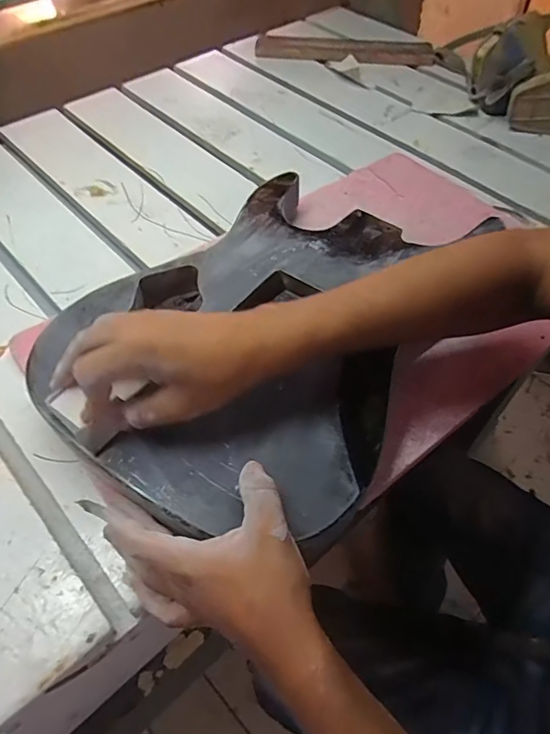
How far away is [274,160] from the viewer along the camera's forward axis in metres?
0.675

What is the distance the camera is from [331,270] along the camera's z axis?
46.4cm

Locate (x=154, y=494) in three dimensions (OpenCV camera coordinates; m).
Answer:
(-0.084, 0.090, 0.335)

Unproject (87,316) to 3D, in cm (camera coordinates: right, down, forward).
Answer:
(-16.5, -4.3, 43.5)

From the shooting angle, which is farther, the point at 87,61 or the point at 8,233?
the point at 87,61

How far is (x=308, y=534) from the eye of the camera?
1.033 feet

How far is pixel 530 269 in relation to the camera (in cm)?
34.3

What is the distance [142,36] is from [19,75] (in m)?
0.254

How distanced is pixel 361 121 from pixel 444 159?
6.04 inches

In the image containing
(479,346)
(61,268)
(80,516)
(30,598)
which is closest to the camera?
(30,598)

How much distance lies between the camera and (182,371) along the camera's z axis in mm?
325

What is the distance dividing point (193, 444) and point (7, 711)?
20.4cm

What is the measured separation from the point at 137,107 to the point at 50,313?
42.8 centimetres

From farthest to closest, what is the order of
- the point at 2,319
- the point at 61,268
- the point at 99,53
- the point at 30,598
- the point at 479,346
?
the point at 99,53
the point at 61,268
the point at 2,319
the point at 479,346
the point at 30,598

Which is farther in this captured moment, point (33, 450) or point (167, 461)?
point (33, 450)

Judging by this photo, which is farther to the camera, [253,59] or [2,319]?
[253,59]

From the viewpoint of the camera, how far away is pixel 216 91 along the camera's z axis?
0.796 metres

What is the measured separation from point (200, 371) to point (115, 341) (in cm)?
6.0

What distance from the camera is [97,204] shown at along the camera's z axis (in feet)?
2.045

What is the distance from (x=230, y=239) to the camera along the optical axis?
19.35 inches

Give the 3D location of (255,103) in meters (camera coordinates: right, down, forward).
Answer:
(-0.029, -0.409, 0.781)

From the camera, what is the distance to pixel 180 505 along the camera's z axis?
32.9cm

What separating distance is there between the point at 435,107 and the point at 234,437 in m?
0.656
